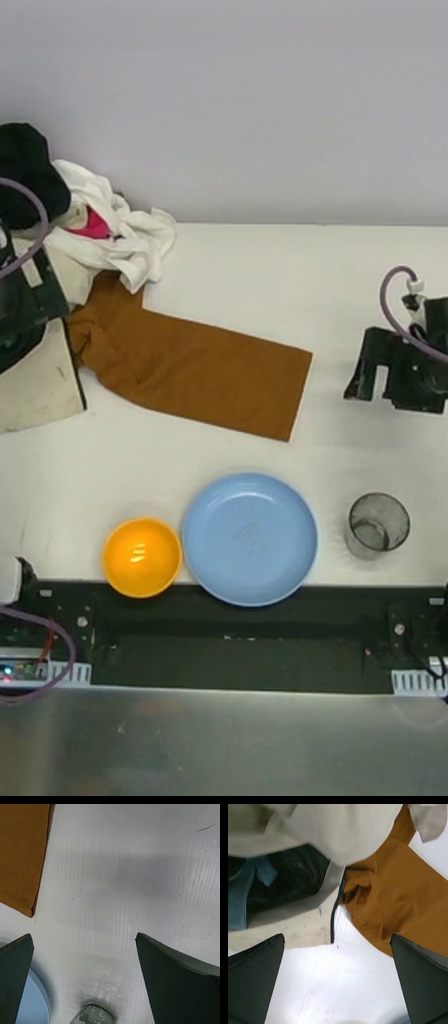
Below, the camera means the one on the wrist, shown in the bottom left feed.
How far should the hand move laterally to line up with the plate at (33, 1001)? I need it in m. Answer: 0.10 m to the left, approximately.
